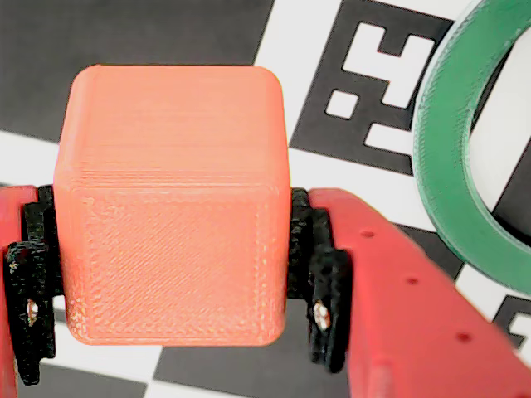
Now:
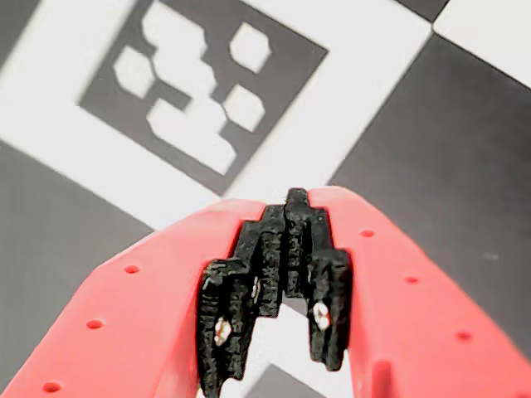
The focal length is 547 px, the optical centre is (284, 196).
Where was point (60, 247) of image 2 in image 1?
out of view
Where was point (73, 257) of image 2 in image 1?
out of view
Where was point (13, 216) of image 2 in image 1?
out of view
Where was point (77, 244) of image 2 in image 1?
out of view
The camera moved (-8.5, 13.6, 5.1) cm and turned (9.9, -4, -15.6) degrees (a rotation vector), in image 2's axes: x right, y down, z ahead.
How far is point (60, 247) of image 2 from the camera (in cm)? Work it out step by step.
Match in image 1: out of view, so can't triangulate
Depth by eye ~ 25.0 cm
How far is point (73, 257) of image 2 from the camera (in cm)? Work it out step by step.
Match in image 1: out of view, so can't triangulate
Depth by eye ~ 25.1 cm
